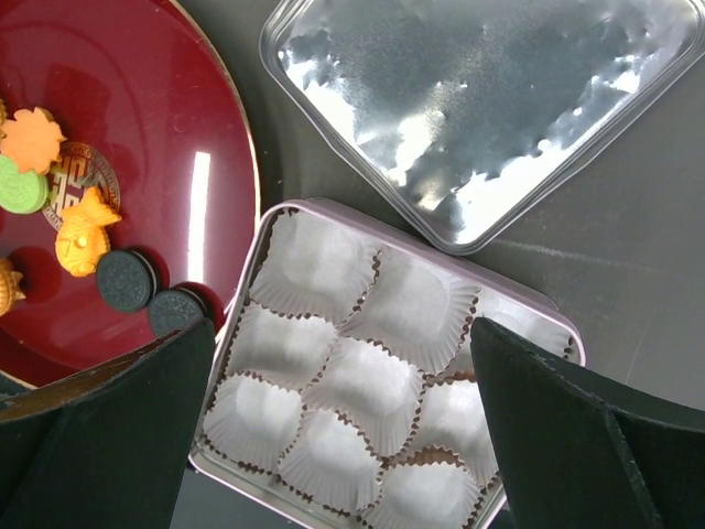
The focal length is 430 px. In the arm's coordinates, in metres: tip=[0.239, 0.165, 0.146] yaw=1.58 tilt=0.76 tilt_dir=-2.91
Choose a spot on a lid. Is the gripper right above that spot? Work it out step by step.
Lid: pixel (464, 105)
Spot straight below the gripper: (381, 279)
Error right in the picture ≈ 0.043 m
Error up in the picture ≈ 0.101 m
Picture right, in the arm's axes = (cos(yaw), sin(yaw)) = (cos(1.58), sin(1.58)) = (-0.009, 1.000)
Picture up, in the arm's axes = (-sin(yaw), cos(yaw)) = (-1.000, -0.009)
Move = error right * picture right + error up * picture up = 0.043 * (-0.009, 1.000) + 0.101 * (-1.000, -0.009) = (-0.101, 0.042) m
Target = tip + move = (0.239, 0.165) + (-0.101, 0.042) = (0.138, 0.207) m
Length of the move = sqrt((-0.101)^2 + 0.042^2) = 0.109 m
Lined up (within 0.02 m)? 0.109 >= 0.02, so no
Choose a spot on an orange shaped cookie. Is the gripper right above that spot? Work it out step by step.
Orange shaped cookie: pixel (33, 138)
Spot straight below the gripper: (381, 279)
Error right in the picture ≈ -0.240 m
Error up in the picture ≈ 0.087 m
Picture right, in the arm's axes = (cos(yaw), sin(yaw)) = (cos(1.58), sin(1.58)) = (-0.009, 1.000)
Picture up, in the arm's axes = (-sin(yaw), cos(yaw)) = (-1.000, -0.009)
Move = error right * picture right + error up * picture up = -0.240 * (-0.009, 1.000) + 0.087 * (-1.000, -0.009) = (-0.085, -0.241) m
Target = tip + move = (0.239, 0.165) + (-0.085, -0.241) = (0.154, -0.076) m
Length of the move = sqrt((-0.085)^2 + (-0.241)^2) = 0.256 m
Lined up (within 0.02 m)? 0.256 >= 0.02, so no
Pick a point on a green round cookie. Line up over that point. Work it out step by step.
Green round cookie: pixel (23, 192)
Spot straight below the gripper: (381, 279)
Error right in the picture ≈ -0.263 m
Error up in the picture ≈ 0.051 m
Picture right, in the arm's axes = (cos(yaw), sin(yaw)) = (cos(1.58), sin(1.58)) = (-0.009, 1.000)
Picture up, in the arm's axes = (-sin(yaw), cos(yaw)) = (-1.000, -0.009)
Move = error right * picture right + error up * picture up = -0.263 * (-0.009, 1.000) + 0.051 * (-1.000, -0.009) = (-0.049, -0.263) m
Target = tip + move = (0.239, 0.165) + (-0.049, -0.263) = (0.190, -0.098) m
Length of the move = sqrt((-0.049)^2 + (-0.263)^2) = 0.268 m
Lined up before the move (within 0.02 m)? 0.268 >= 0.02, so no
